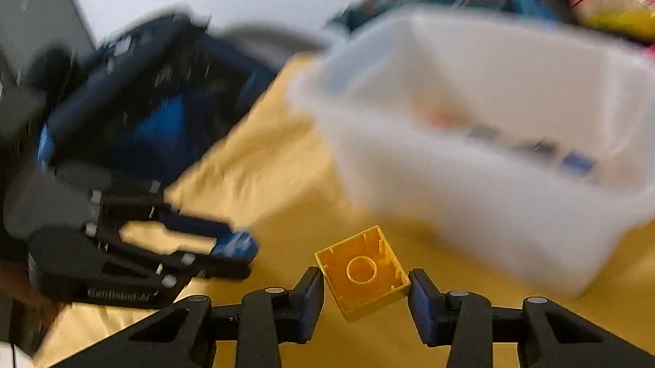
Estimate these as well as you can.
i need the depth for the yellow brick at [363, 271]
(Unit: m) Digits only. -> 0.137
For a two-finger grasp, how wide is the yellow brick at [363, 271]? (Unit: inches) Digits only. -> 1.1
